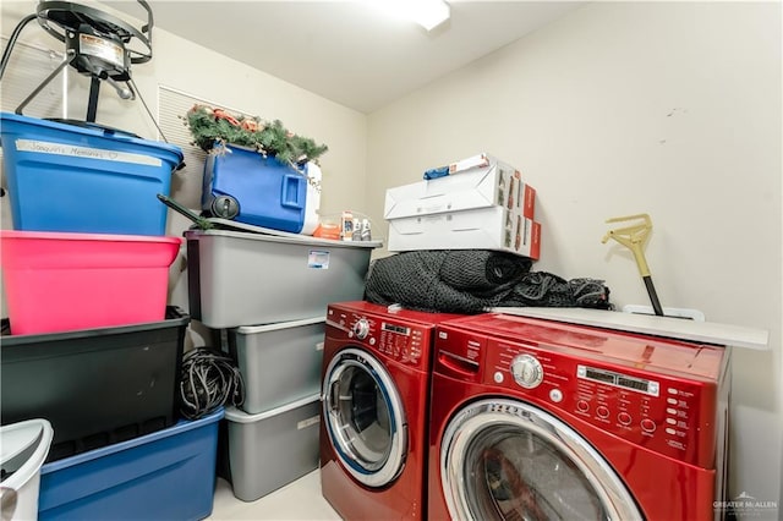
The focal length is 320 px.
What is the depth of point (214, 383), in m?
1.417
